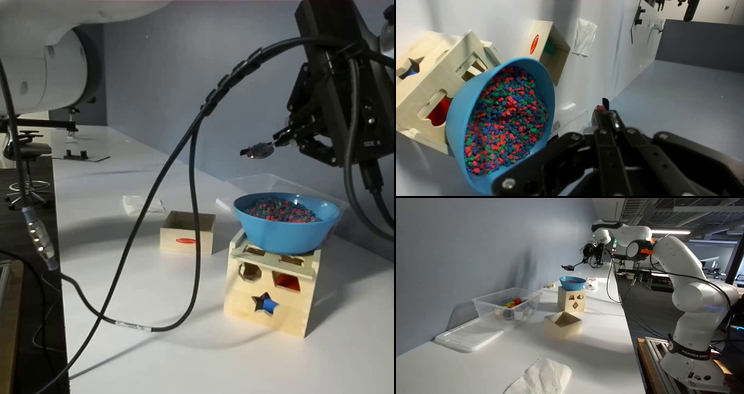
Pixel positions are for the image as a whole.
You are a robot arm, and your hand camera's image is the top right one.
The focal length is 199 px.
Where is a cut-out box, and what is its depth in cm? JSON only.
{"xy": [431, 87], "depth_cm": 21.5}
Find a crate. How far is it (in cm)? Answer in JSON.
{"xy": [542, 30], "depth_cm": 49.9}
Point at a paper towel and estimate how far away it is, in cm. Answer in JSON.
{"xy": [585, 38], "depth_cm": 81.7}
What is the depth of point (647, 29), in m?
2.098
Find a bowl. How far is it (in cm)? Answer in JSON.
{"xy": [458, 109], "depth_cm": 19.6}
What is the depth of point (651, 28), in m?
2.303
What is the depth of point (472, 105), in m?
0.180
